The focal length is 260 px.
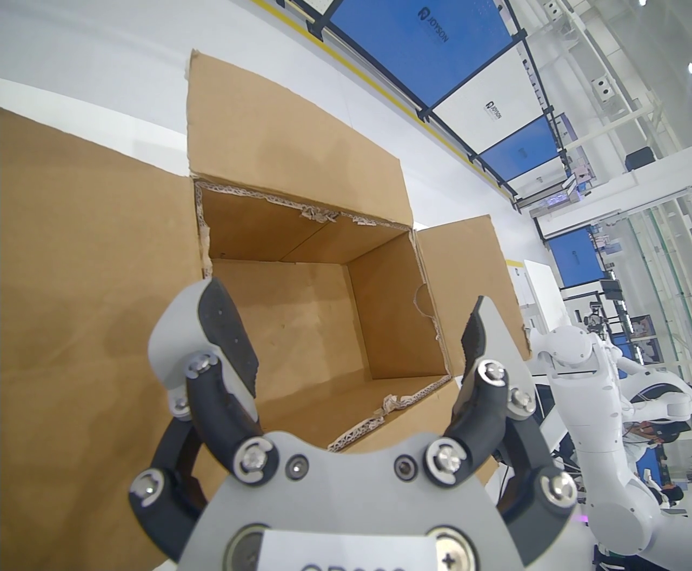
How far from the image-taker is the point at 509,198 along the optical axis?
4733 millimetres

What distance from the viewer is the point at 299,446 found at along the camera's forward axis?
0.204 feet

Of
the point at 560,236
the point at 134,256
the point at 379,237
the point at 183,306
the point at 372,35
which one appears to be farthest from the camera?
the point at 560,236

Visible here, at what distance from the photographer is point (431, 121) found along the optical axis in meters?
2.903

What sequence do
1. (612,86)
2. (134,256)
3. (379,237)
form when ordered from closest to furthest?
(134,256)
(379,237)
(612,86)

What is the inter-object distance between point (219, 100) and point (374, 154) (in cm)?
20.6

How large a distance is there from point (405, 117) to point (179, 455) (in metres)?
3.043

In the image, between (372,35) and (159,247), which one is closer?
(159,247)

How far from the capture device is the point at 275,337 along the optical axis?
0.362m

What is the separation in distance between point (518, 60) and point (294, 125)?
3.248m

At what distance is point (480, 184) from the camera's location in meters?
3.694

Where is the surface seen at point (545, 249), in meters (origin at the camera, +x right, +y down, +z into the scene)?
(4.243, -0.800, 5.580)

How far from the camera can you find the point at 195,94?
20.0cm

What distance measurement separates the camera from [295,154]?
260mm

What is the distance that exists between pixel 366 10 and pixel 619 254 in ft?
20.887

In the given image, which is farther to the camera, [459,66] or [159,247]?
[459,66]

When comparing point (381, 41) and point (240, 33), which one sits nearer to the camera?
point (240, 33)

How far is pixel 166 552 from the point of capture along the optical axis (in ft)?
0.186

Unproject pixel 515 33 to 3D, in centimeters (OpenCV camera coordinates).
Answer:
(140.5, -219.0, 203.3)

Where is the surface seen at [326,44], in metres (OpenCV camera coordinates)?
(-0.205, -1.845, 1.884)

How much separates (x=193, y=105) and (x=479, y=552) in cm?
29.2

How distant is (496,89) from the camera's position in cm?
257.4

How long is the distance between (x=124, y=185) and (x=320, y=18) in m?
2.488
